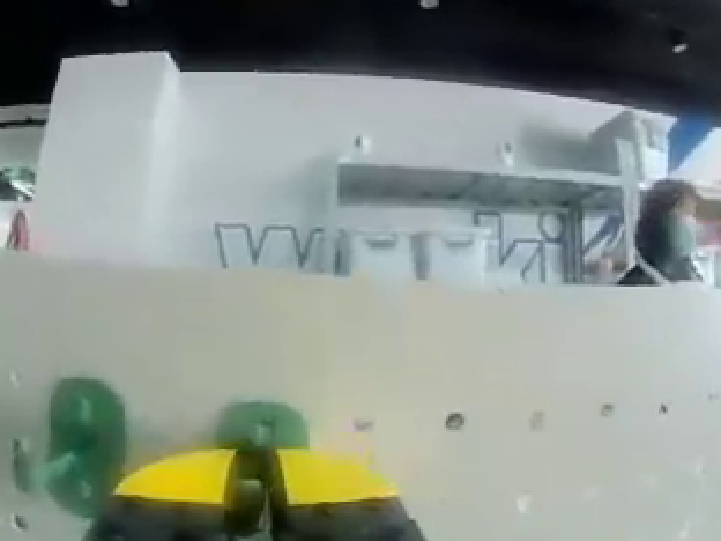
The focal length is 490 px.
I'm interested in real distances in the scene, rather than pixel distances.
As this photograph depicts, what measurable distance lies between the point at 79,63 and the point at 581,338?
3151 millimetres

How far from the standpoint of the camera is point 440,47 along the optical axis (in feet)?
8.440

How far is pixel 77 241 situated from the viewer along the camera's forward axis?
2.279 metres

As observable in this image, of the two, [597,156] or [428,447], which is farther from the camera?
[597,156]

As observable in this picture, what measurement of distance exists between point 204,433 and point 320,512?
41mm

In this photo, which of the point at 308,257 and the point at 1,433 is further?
the point at 308,257

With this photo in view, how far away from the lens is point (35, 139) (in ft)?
10.120

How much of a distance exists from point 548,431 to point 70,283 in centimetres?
14.5

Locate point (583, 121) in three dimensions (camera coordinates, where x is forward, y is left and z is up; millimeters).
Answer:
(2871, -1503, 903)

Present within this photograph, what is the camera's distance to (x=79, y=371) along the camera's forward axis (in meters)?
0.120

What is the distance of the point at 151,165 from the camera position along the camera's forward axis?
238.9 centimetres

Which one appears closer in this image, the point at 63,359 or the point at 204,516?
the point at 204,516

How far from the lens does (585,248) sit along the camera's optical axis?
8.817 ft

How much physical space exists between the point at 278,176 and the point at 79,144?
1.166 m

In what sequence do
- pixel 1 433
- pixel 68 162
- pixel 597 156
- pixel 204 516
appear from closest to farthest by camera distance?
pixel 204 516 → pixel 1 433 → pixel 68 162 → pixel 597 156

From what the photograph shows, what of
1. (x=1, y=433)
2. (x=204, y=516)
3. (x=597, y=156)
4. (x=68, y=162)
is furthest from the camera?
(x=597, y=156)

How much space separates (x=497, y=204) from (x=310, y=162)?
3.545 ft

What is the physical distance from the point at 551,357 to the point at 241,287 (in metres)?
0.090

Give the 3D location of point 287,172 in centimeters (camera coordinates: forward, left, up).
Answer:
(267.8, 40.0, 54.8)

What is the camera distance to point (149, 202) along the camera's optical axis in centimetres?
236.4

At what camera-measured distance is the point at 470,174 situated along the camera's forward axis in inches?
86.17

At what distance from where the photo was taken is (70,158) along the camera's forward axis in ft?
7.673

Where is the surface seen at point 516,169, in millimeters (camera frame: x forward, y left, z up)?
(2150, -733, 437)
